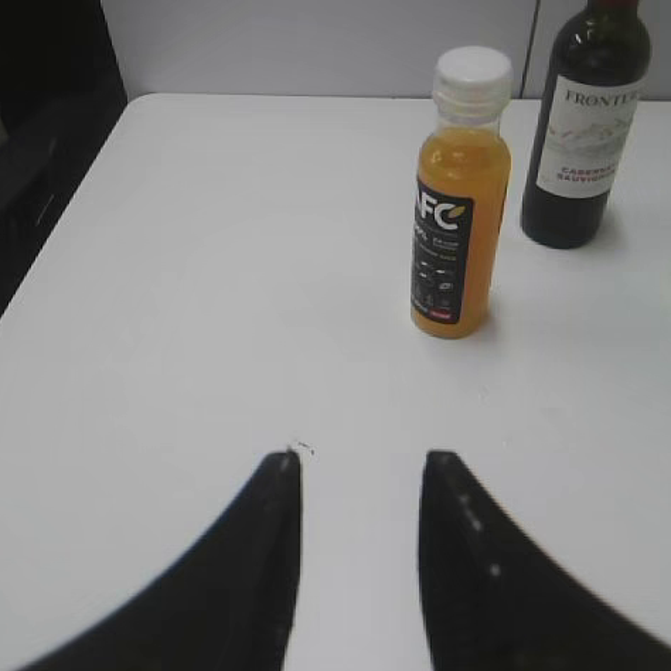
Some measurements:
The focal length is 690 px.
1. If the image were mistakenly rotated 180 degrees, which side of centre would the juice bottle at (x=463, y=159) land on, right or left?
Left
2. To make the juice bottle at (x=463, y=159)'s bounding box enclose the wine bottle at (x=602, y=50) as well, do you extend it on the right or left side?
Right
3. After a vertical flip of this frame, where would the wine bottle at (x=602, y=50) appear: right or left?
Right
